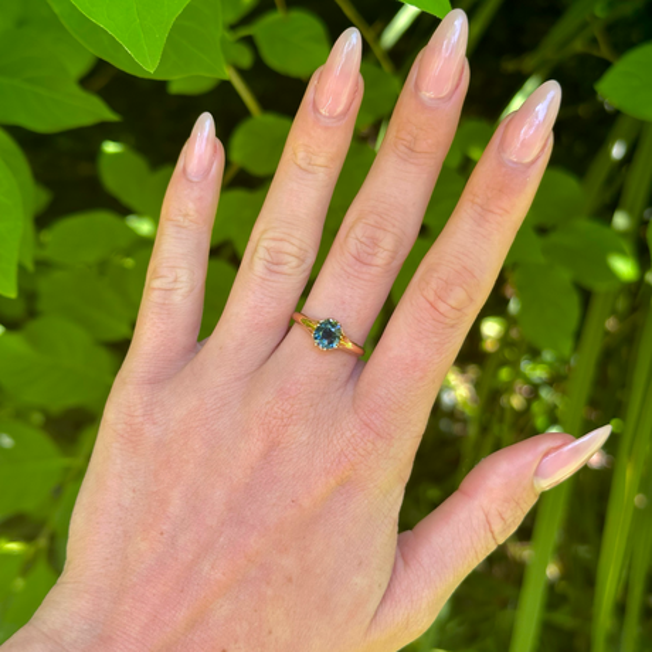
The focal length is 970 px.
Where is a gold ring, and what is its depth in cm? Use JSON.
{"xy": [328, 333], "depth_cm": 22.9}
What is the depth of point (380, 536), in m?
0.222
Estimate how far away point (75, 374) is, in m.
0.275
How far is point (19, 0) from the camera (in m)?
0.229
